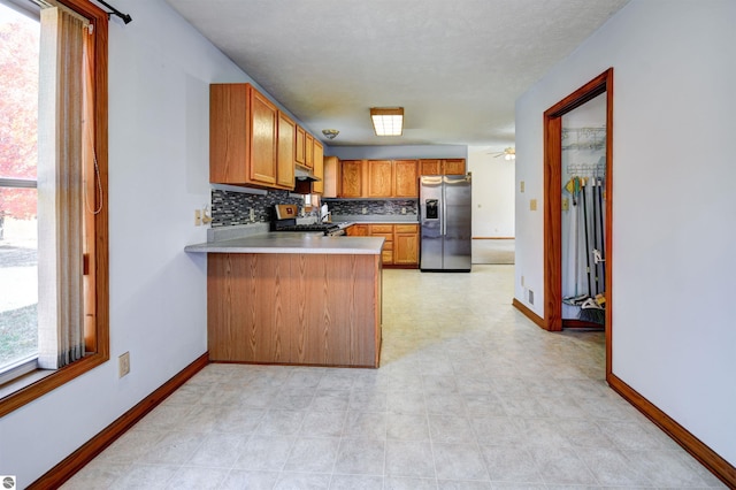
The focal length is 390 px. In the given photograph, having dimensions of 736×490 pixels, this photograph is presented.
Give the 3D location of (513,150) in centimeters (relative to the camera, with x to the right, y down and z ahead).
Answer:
(287, -187, 777)

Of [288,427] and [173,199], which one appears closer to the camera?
[288,427]

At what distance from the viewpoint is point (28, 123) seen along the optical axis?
152cm

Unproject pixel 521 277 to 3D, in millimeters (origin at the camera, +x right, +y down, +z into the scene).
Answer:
(1654, 353, 4242)

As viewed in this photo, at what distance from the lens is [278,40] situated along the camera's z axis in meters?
2.84

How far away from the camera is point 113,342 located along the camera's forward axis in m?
1.89

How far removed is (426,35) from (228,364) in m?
2.68

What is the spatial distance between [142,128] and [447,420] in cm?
222

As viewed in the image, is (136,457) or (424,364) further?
(424,364)

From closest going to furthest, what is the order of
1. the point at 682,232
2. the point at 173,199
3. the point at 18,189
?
1. the point at 18,189
2. the point at 682,232
3. the point at 173,199

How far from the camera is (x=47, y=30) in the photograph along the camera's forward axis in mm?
1569

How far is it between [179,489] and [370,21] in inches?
106

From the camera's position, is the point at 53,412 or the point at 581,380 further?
the point at 581,380

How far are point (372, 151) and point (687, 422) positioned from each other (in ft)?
21.0

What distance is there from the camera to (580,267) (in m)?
3.66

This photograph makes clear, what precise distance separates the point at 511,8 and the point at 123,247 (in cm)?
257

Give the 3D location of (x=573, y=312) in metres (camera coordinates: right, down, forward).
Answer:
(1.88, 0.62, 3.60)

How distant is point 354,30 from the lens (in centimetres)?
267

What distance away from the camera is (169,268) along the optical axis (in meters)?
2.34

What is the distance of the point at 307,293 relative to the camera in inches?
106

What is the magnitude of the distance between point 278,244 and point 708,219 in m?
2.27

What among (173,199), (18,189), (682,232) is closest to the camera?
(18,189)

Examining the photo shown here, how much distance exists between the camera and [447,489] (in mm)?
1513
